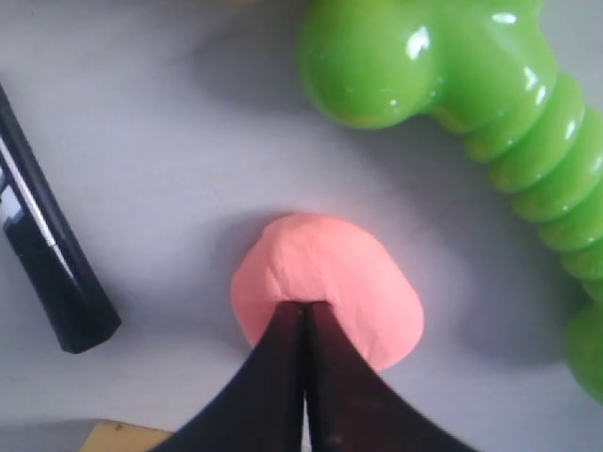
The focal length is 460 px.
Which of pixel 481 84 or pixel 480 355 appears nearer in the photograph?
pixel 481 84

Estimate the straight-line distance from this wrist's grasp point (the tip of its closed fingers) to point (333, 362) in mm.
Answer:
34

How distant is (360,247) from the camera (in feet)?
0.402

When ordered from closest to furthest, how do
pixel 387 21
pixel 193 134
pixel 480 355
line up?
pixel 387 21 < pixel 193 134 < pixel 480 355

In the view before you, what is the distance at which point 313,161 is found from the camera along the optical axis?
0.124 meters

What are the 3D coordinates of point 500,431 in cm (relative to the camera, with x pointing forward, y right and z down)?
(15.4, 6.6, 7.4)

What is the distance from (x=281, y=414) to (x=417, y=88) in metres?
0.064

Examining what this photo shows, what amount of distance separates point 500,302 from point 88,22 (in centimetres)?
13.4

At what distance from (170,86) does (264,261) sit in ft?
0.168

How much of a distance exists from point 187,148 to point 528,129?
0.268ft

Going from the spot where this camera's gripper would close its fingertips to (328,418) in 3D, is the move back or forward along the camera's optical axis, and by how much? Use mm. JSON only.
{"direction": "back", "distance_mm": 51}

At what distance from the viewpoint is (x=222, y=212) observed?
0.131 metres

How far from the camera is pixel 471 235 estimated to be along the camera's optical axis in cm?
12.9

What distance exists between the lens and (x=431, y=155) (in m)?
0.121

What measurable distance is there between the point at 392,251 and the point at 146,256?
0.235 ft

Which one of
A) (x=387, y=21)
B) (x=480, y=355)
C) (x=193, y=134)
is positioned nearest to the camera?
(x=387, y=21)

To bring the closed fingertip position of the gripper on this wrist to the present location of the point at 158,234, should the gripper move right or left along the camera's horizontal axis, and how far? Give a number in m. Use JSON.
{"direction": "left", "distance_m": 0.042}

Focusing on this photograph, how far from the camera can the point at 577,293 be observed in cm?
13.3

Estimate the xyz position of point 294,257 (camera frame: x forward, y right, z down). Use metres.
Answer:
(0.120, -0.001, 0.013)

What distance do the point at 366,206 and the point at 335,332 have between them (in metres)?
0.041

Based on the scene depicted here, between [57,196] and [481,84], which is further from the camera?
[57,196]

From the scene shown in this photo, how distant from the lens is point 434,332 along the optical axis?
5.56 inches

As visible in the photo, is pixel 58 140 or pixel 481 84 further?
pixel 58 140

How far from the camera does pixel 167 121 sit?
0.122 m

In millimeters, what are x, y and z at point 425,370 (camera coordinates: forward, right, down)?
(147, 39, 51)

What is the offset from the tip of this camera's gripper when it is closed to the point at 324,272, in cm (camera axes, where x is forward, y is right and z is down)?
(0.0, 0.5, -1.7)

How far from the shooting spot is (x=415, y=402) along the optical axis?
0.498ft
